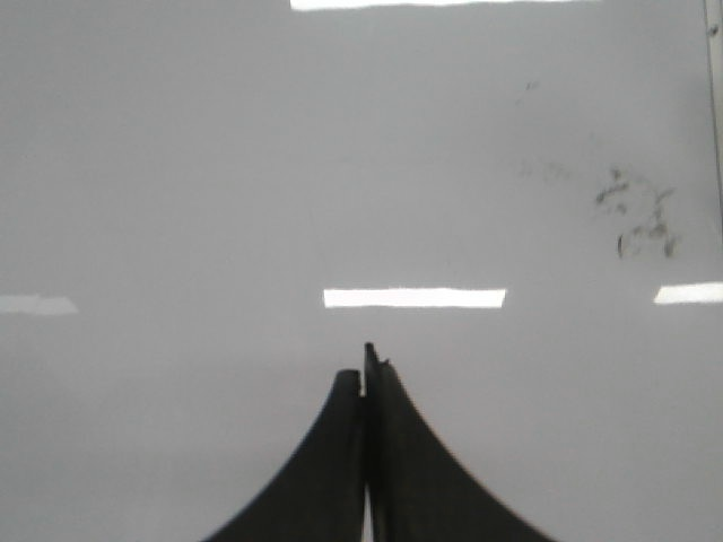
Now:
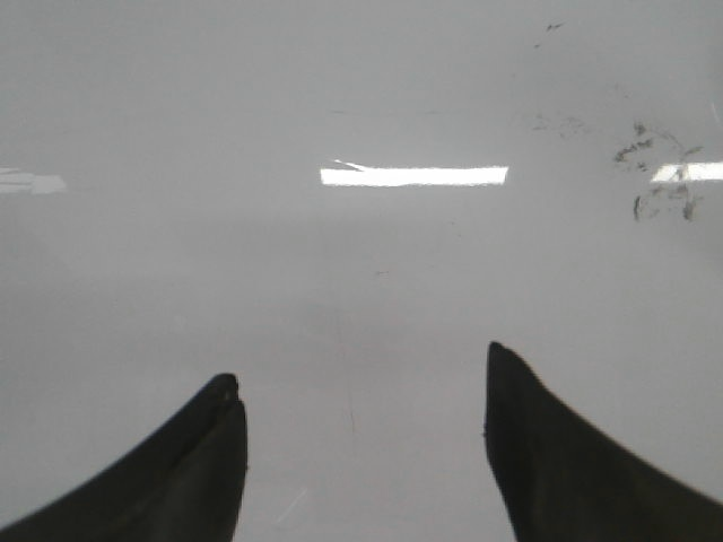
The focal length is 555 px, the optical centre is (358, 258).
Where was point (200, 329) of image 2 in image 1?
[204, 359]
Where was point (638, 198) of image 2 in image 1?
[620, 237]
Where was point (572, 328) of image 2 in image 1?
[568, 359]
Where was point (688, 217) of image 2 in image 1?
[669, 254]
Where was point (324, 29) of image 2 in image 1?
[331, 90]
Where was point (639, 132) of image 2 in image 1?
[616, 176]
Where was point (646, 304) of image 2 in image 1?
[638, 336]
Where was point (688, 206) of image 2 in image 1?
[668, 244]
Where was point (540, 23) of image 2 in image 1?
[520, 85]
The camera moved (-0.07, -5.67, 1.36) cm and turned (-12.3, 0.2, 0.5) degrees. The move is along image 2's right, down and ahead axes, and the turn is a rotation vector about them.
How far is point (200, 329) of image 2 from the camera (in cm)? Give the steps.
Match in image 1: (204, 359)
Lens distortion: small
With the camera's turn undone = (204, 359) rotated by (12.3, -0.2, -0.5) degrees = (205, 240)
Disparity in y = 240 − 329 = -89 px
Pixels from centre = 240 − 258 = -18 px
Depth = (focal length × move down − pixels from centre × move ahead) ÷ disparity = (555 × (-5.67) − (-18) × 1.36) ÷ (-89) = (-3146.85 − (-24.48)) ÷ (-89) = -3122.37 ÷ (-89) = 35.1 cm
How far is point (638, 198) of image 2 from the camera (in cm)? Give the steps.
Match in image 1: (620, 237)
Lens distortion: small
With the camera's turn undone = (620, 237) rotated by (12.3, -0.2, -0.5) degrees = (625, 113)
Disparity in y = 113 − 198 = -85 px
Pixels from centre = 113 − 258 = -145 px
Depth = (focal length × move down − pixels from centre × move ahead) ÷ disparity = (555 × (-5.67) − (-145) × 1.36) ÷ (-85) = (-3146.85 − (-197.2)) ÷ (-85) = -2949.65 ÷ (-85) = 34.7 cm
